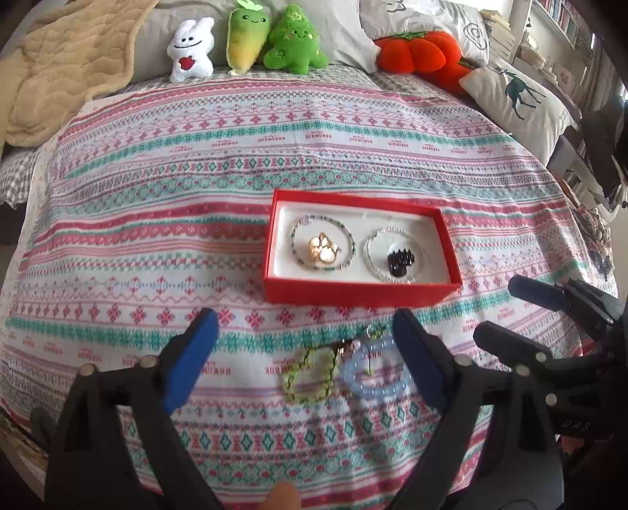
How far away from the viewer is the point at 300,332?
0.21m

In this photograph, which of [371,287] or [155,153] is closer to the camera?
[371,287]

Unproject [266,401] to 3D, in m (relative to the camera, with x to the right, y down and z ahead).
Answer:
(-0.031, 0.128, 0.170)

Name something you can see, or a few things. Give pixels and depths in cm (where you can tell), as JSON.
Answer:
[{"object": "blue bracelet", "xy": [376, 372]}, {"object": "red box", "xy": [353, 292], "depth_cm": 19.3}]

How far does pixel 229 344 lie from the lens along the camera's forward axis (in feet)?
0.61

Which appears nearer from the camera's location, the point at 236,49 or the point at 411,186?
the point at 411,186

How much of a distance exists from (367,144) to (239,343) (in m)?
0.34

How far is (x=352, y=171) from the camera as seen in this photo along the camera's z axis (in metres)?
0.30

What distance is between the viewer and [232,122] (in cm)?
33.7

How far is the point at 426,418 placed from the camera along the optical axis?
0.16 m

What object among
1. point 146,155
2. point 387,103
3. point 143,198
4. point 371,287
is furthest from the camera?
point 387,103

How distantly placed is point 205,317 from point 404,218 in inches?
8.35

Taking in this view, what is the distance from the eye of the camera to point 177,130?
0.32 m

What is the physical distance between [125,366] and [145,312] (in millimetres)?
61

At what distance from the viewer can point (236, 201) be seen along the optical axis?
263 mm

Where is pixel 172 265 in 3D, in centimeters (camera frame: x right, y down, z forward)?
(-12.9, 1.7, 21.1)

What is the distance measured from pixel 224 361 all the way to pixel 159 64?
70.7cm

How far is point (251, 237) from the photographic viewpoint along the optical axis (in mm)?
256
